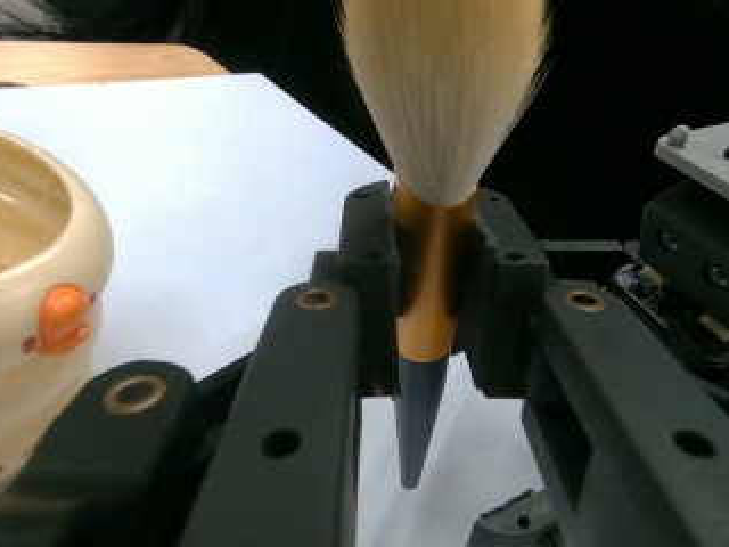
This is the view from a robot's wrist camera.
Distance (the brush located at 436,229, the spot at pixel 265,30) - 58.0 inches
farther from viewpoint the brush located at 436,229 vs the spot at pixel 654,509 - The brush located at 436,229
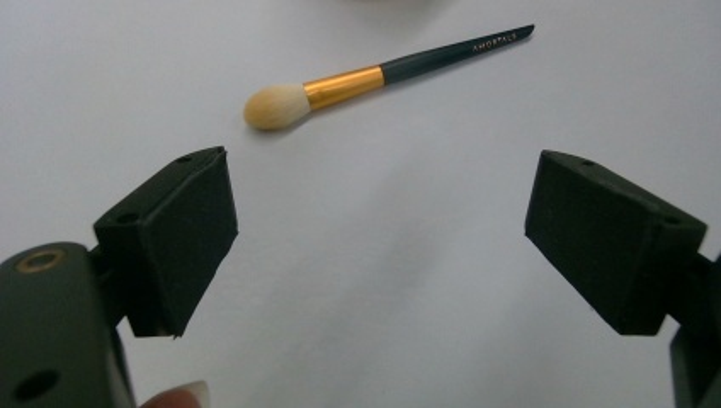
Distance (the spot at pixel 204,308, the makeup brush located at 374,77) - 6.0 inches
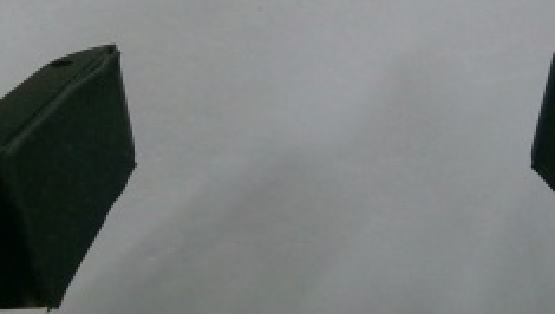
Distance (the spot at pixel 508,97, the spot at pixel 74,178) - 4.7 inches
